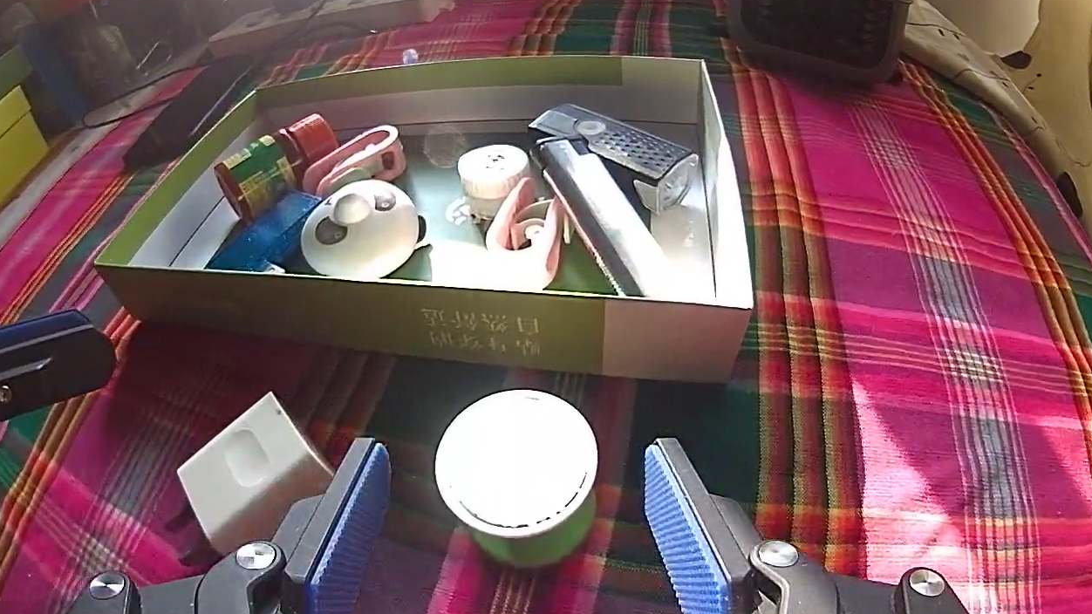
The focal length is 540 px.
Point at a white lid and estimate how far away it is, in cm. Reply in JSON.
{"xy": [517, 486], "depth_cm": 10.4}
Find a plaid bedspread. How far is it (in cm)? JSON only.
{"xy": [952, 340], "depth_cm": 14.1}
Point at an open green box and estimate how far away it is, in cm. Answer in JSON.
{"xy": [576, 331], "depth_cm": 14.0}
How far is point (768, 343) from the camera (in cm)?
15.3
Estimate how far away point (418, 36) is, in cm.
36.4
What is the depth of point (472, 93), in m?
0.243
